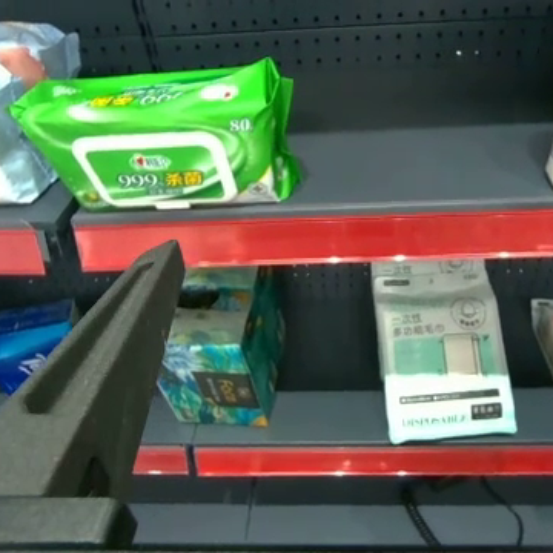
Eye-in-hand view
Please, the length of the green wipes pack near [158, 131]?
18.4 cm.
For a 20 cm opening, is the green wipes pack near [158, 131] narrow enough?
Yes.
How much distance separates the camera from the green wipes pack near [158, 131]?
36.6 cm.
